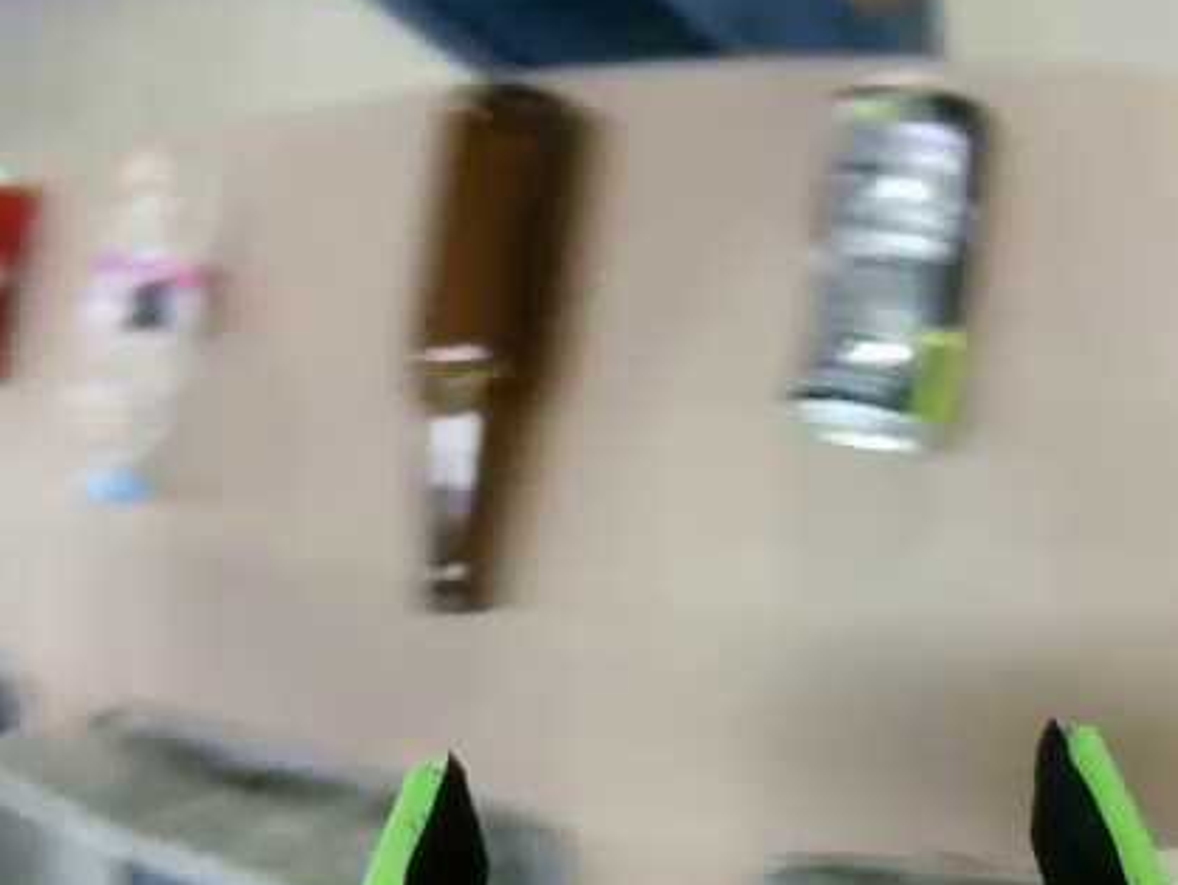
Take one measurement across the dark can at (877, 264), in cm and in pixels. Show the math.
True size: about 5.1 cm
Edge pixels: (811, 257), (973, 276)
Apparent size = sqrt((973 - 811)^2 + (276 - 257)^2) = 163 px
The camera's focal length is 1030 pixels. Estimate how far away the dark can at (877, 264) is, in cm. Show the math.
Depth = focal length * true size / apparent size = 1030 * 5.1 / 163 = 32.2 cm
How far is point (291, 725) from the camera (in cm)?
42.3
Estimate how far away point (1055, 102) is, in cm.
33.1
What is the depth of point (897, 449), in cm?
34.1
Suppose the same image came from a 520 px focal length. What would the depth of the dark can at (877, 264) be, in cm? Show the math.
Depth = focal length * true size / apparent size = 520 * 5.1 / 163 = 16.3 cm
